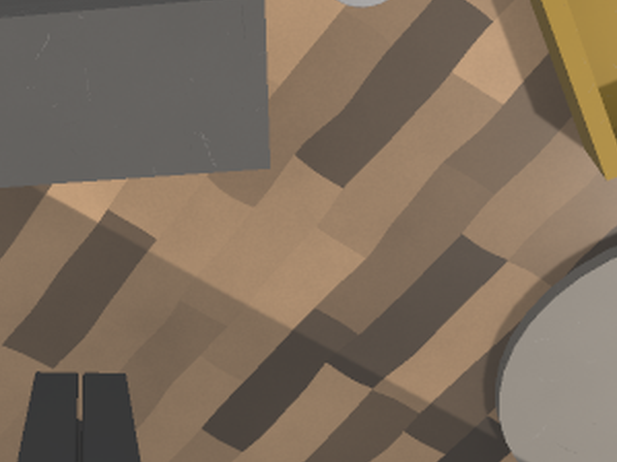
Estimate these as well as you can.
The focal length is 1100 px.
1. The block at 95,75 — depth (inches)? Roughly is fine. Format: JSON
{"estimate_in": 9}
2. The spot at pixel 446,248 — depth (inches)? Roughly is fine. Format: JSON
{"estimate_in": 11}
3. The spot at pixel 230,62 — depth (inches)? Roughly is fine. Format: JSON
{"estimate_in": 9}
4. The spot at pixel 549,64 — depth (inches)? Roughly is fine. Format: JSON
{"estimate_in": 10}
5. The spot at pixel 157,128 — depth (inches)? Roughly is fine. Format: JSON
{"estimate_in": 9}
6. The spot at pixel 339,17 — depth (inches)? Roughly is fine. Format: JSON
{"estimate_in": 10}
